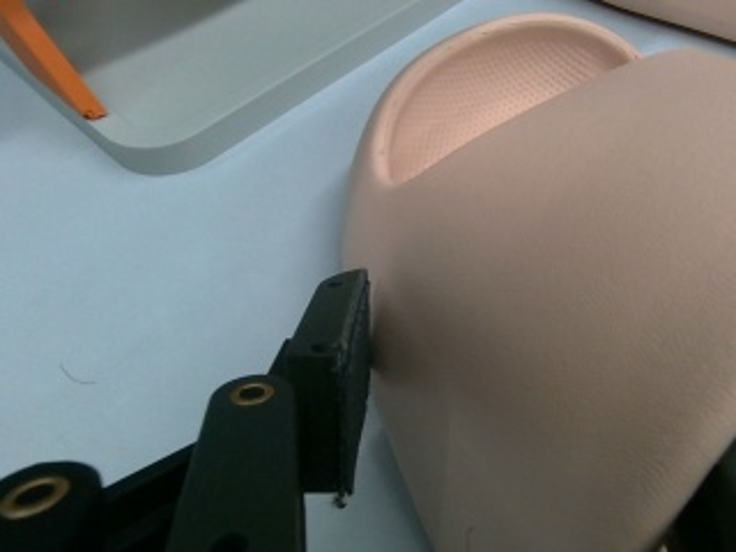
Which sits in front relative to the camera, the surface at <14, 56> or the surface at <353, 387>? the surface at <353, 387>
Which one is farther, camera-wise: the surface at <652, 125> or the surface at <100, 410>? the surface at <100, 410>
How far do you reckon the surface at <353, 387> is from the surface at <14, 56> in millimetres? 202 mm
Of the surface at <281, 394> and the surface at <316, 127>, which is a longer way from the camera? the surface at <316, 127>
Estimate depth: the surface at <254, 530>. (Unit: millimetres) 47 mm
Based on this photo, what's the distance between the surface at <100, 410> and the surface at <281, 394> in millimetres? 85 mm
